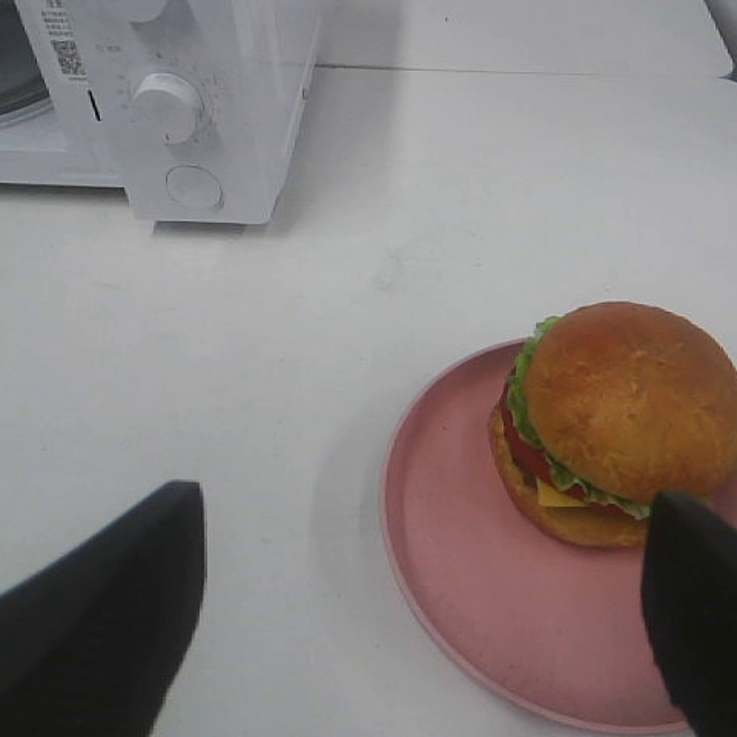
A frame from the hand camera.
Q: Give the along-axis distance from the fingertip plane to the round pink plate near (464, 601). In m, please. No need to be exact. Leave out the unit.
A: 0.18
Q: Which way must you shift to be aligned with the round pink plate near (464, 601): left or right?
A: right
